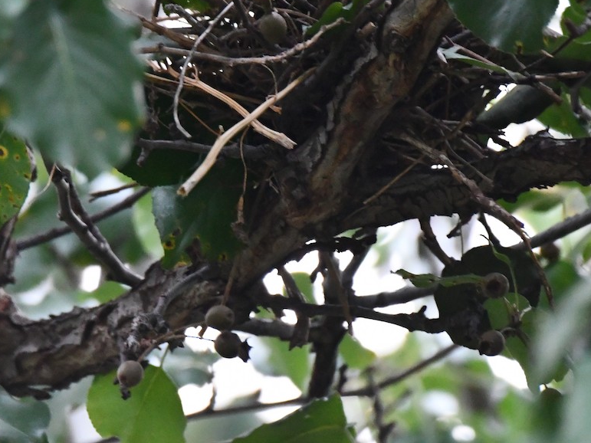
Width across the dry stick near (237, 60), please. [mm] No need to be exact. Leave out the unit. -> 4
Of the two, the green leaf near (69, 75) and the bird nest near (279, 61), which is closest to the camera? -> green leaf
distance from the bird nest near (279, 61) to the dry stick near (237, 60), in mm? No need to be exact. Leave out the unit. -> 22
